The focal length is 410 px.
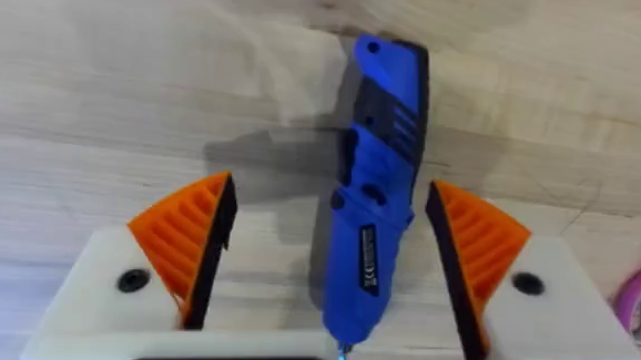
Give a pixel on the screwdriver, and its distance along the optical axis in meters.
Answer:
(370, 196), 0.242 meters

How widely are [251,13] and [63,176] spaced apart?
0.15m

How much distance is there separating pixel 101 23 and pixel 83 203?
0.11 m

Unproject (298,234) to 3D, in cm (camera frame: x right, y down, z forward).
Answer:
(-1.5, 3.8, 28.3)

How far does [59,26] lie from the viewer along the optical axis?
9.15 inches

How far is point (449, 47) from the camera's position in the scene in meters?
0.26

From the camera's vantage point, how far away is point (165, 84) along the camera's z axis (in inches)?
9.72

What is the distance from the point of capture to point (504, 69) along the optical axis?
268 mm

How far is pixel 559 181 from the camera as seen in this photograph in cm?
29.5

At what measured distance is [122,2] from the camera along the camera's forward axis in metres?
0.23

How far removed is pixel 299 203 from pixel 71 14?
6.86 inches

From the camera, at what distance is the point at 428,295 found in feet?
1.02

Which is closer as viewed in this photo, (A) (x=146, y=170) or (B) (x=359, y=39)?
(B) (x=359, y=39)

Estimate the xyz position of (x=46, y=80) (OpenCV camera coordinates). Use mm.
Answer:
(-160, -58, 239)

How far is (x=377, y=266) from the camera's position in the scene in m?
0.25

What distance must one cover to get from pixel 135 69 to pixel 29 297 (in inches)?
6.74

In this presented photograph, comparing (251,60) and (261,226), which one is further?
(261,226)
